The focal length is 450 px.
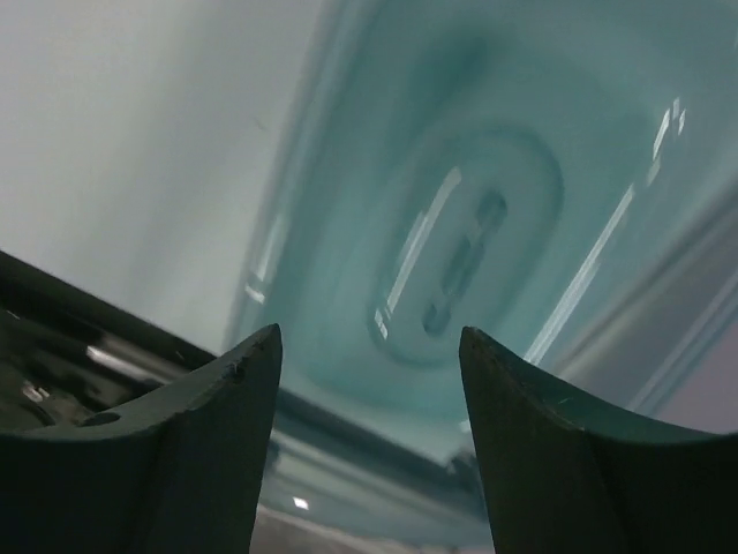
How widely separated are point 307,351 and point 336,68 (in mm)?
193

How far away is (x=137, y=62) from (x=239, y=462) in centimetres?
23.5

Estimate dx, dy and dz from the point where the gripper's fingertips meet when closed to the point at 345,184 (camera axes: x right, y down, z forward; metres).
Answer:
(-0.017, -0.076, 0.129)

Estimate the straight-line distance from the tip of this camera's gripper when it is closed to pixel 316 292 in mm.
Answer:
169

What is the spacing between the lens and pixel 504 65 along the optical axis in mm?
248

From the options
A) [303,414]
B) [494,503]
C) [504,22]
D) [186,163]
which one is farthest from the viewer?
[303,414]

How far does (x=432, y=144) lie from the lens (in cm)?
26.8

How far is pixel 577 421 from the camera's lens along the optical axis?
7.1 centimetres

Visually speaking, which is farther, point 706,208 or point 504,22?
point 706,208

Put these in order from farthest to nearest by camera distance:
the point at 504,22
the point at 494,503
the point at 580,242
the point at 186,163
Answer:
the point at 580,242 > the point at 186,163 > the point at 504,22 > the point at 494,503

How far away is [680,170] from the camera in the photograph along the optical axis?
0.28m

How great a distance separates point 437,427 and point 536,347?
110 mm

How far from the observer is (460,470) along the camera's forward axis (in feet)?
1.25

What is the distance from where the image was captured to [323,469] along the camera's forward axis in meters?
0.32

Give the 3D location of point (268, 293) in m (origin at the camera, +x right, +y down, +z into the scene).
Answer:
(-0.074, 0.010, 0.316)

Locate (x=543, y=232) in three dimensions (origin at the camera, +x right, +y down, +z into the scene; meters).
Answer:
(0.111, -0.031, 0.295)

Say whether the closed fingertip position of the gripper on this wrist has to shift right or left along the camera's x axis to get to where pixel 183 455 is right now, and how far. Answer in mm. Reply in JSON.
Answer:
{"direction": "left", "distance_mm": 30}

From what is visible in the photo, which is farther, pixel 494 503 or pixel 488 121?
pixel 488 121

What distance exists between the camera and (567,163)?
274 millimetres

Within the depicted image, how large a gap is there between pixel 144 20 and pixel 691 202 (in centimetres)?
34.0

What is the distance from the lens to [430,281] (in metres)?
0.31

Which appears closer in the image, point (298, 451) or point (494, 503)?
point (494, 503)

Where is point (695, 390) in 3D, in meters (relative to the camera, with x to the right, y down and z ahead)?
(0.225, 0.078, 0.312)

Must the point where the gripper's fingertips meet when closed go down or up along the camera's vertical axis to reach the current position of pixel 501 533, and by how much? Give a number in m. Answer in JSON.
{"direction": "down", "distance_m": 0.042}

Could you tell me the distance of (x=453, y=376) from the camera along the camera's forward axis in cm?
35.3

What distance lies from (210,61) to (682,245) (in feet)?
1.03

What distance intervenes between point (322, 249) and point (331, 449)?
0.494 ft
